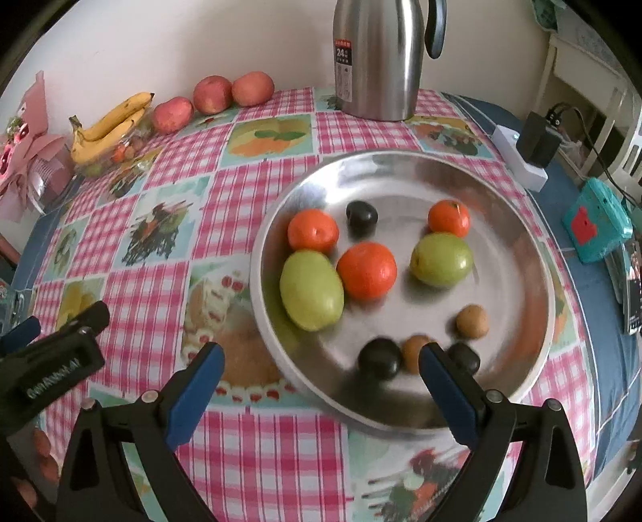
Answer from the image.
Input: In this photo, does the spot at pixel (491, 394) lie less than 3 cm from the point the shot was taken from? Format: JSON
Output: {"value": false}
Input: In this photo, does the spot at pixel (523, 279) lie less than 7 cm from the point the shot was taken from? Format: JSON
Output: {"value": false}
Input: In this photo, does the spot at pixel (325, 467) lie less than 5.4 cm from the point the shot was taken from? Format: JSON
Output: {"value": false}
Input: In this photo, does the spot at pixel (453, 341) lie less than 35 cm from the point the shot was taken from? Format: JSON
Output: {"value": true}
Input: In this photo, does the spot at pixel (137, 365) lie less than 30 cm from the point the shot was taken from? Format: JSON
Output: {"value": true}
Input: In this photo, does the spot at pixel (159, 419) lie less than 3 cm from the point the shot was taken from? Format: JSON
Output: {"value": false}
